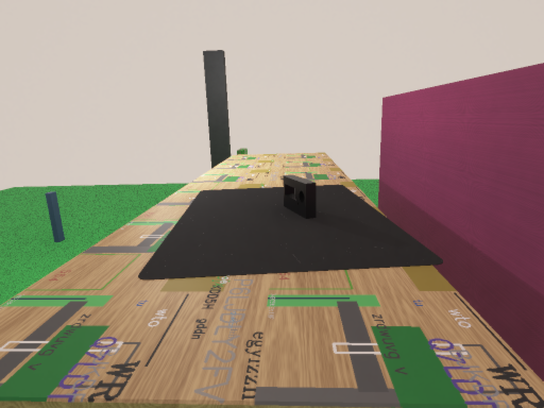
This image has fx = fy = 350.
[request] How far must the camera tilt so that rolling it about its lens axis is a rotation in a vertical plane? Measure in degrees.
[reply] About 14°.
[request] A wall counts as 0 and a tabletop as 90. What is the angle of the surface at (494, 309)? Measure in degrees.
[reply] About 0°.
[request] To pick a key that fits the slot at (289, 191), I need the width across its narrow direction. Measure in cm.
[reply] About 2.6 centimetres.
